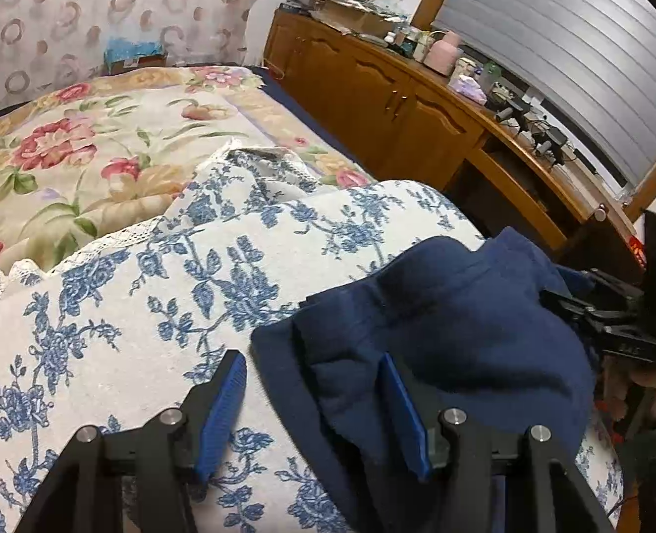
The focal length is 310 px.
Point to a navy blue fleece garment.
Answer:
(447, 337)

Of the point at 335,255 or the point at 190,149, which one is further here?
the point at 190,149

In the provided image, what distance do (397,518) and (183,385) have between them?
107mm

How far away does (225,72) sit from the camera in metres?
0.97

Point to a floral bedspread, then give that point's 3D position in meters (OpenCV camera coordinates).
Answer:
(85, 148), at (-0.586, -0.298, 0.525)

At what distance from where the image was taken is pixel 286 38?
4.896ft

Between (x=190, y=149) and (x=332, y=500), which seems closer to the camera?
(x=332, y=500)

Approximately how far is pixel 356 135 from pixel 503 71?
889mm

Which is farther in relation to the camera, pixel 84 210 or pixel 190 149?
pixel 190 149

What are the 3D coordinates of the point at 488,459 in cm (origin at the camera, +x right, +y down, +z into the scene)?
(4.0, 4.7, 5.6)

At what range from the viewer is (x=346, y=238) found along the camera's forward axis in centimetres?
20.6

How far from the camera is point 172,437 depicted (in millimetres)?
65

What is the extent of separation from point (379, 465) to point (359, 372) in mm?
41

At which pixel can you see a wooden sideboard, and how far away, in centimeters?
(417, 104), 109.8 centimeters

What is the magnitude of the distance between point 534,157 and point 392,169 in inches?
25.35

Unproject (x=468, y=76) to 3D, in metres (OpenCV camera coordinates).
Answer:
(0.658, -0.886, 1.098)

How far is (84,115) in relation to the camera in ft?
1.97

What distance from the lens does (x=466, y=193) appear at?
1.33 metres

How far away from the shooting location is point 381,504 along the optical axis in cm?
9.2

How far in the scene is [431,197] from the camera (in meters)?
0.28
